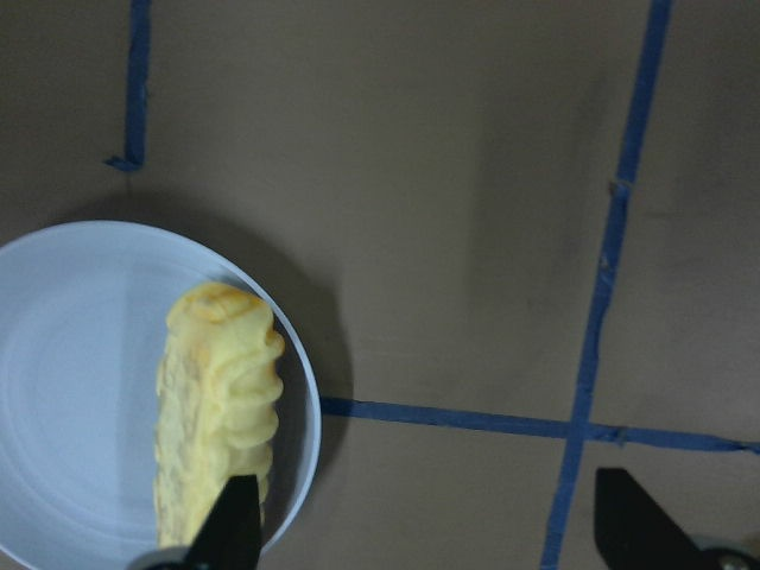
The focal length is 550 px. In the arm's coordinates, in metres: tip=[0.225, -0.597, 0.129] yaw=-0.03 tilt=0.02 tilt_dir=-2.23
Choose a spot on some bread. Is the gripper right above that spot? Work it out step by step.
Bread: pixel (217, 382)
Where the gripper would land: (408, 363)
Offset right in the image ≈ -0.080 m
Offset up in the image ≈ 0.010 m, ignoring height (the point only appears below the landing spot because of the viewpoint)
Image right, in the arm's axes = (cos(yaw), sin(yaw)) = (cos(-0.03), sin(-0.03)) = (1.000, -0.030)
Image up, in the arm's axes = (-sin(yaw), cos(yaw)) = (0.030, 1.000)
Move = offset right * image right + offset up * image up = -0.080 * (1.000, -0.030) + 0.010 * (0.030, 1.000) = (-0.080, 0.012) m
Target = tip + move = (0.225, -0.597) + (-0.080, 0.012) = (0.145, -0.585) m
Length of the move = sqrt((-0.080)^2 + 0.012^2) = 0.081 m
Lined up (within 0.02 m)? 0.081 >= 0.02, so no
